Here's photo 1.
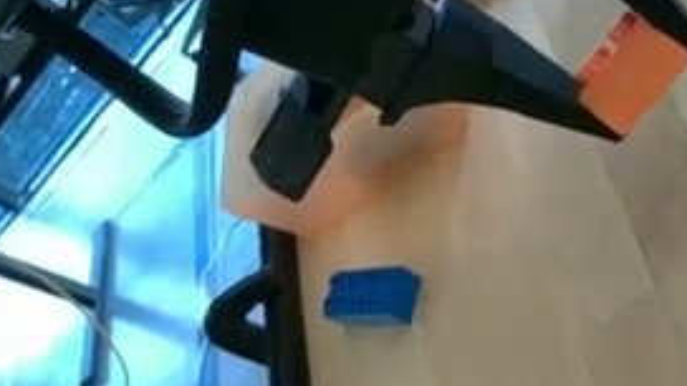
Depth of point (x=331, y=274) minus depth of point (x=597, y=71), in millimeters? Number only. 337
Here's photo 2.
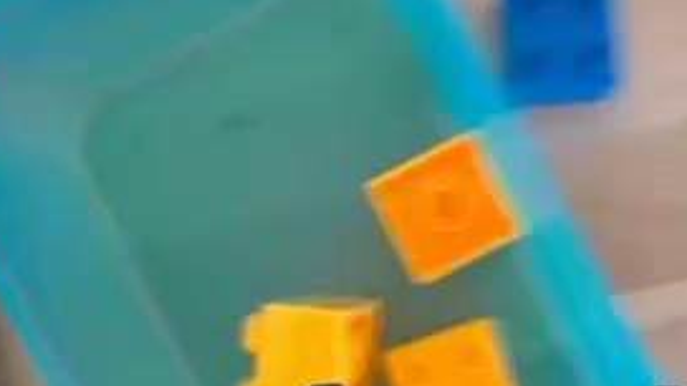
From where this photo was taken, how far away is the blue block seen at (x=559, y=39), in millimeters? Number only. 226
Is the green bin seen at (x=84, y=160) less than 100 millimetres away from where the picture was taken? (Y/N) N
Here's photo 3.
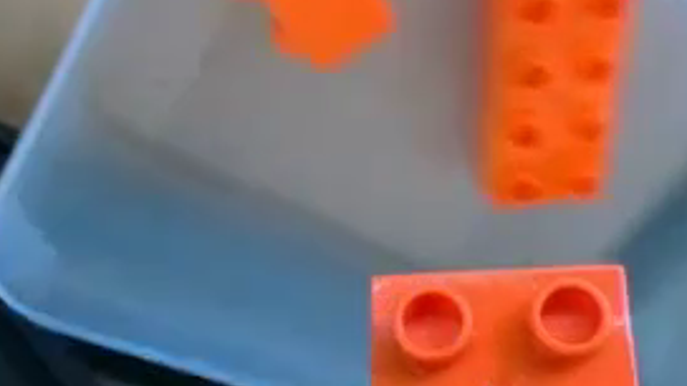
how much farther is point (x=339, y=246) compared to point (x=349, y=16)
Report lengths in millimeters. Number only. 99
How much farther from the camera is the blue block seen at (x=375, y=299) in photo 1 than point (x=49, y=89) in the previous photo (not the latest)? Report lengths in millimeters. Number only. 253
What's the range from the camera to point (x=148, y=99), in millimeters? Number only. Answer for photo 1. 209
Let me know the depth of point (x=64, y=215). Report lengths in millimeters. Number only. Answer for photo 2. 259
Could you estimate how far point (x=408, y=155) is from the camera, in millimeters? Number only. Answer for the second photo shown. 249
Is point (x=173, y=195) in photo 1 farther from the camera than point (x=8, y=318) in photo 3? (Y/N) Y
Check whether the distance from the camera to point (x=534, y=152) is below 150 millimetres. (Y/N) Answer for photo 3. N
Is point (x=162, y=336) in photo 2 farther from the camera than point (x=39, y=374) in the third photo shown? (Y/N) Y
